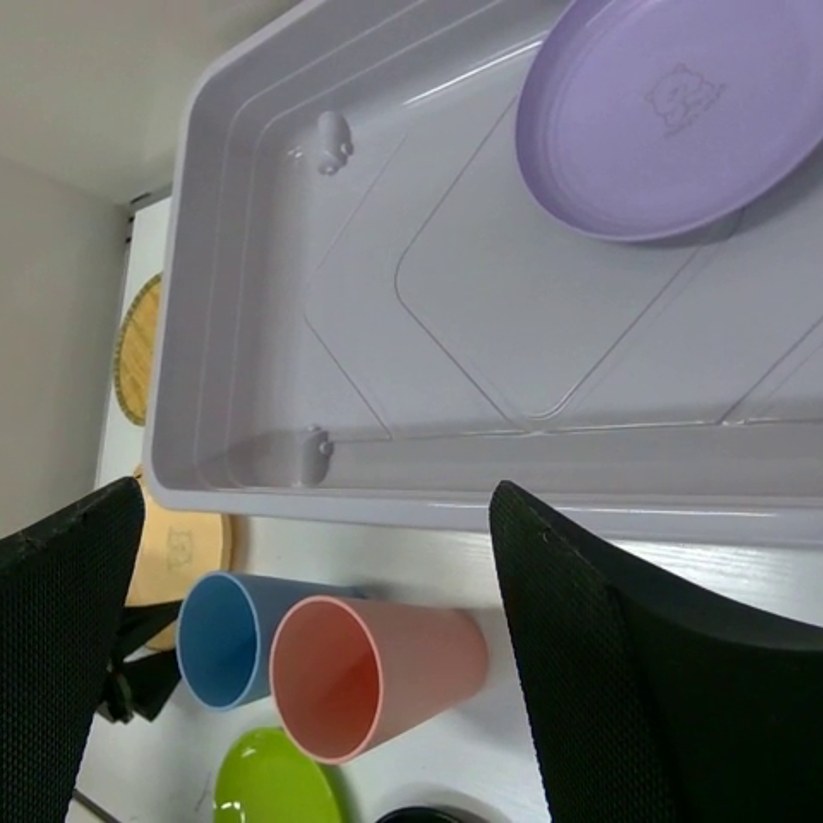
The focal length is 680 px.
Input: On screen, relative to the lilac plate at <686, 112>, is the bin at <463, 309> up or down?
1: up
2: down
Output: 2: down
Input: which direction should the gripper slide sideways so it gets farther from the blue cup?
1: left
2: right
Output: 2: right
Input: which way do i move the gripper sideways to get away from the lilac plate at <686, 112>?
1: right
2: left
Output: 2: left
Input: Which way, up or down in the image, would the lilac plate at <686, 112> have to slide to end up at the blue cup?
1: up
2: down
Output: 2: down
